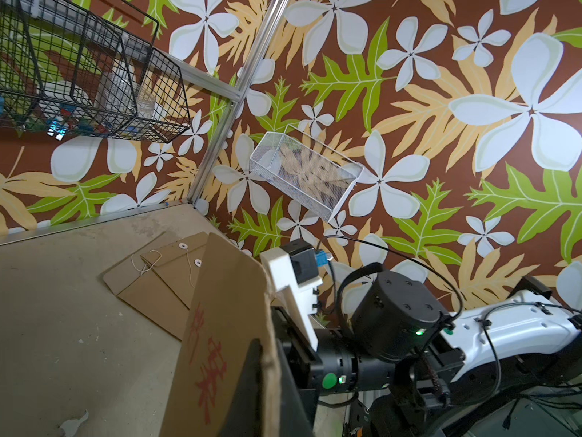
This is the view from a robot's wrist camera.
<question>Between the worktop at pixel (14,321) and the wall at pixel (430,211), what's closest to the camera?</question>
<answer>The worktop.</answer>
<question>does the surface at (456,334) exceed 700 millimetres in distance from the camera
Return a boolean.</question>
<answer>false</answer>
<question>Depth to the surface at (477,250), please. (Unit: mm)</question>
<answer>The depth is 651 millimetres.</answer>
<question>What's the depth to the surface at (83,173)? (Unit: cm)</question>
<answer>I'd say 49.5 centimetres.</answer>
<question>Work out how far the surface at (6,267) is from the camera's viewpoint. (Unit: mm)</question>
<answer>It's 371 millimetres away.</answer>
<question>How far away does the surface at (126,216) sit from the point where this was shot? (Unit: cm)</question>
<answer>It's about 63.4 centimetres away.</answer>
